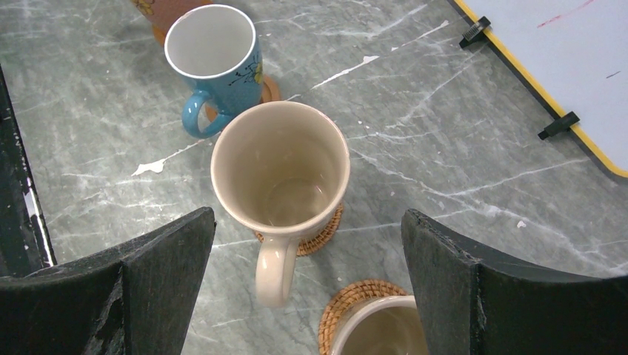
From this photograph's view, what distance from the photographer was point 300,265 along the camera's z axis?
331 mm

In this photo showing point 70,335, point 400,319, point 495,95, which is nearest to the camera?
point 70,335

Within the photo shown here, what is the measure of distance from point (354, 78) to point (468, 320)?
35.7cm

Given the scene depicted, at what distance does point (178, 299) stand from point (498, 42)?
1.433 ft

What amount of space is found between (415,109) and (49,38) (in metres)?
0.487

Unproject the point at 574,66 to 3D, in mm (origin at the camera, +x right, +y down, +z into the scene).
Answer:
(275, -119, 343)

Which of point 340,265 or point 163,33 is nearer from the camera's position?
point 340,265

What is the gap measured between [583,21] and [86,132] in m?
0.567

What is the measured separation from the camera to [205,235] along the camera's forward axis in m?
0.140

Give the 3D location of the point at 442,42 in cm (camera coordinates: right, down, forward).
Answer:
(16.1, -17.5, 41.9)

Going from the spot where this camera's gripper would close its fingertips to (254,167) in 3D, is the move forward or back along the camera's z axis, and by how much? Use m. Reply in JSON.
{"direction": "forward", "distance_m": 0.115}

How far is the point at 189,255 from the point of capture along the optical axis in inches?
4.83

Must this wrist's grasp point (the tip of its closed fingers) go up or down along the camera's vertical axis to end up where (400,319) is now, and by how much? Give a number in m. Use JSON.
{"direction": "down", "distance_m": 0.112}

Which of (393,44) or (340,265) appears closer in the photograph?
(340,265)

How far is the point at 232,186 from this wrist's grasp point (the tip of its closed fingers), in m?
0.097

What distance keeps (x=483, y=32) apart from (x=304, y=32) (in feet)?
0.748

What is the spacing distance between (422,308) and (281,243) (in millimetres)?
109

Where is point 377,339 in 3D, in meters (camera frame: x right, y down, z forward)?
(0.053, 0.151, 0.296)

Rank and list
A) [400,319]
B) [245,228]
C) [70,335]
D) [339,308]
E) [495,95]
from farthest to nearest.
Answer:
1. [495,95]
2. [245,228]
3. [339,308]
4. [400,319]
5. [70,335]

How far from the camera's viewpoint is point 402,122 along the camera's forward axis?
0.383 meters

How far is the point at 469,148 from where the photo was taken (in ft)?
1.221

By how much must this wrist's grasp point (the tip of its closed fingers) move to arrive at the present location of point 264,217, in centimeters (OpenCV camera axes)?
(-4.9, 2.1, 16.4)

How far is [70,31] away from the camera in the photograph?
427mm

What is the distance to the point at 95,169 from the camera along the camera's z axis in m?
0.365

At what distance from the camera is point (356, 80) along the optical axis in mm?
401

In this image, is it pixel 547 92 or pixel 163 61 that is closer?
pixel 547 92

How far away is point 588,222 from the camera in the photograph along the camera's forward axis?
34.4cm
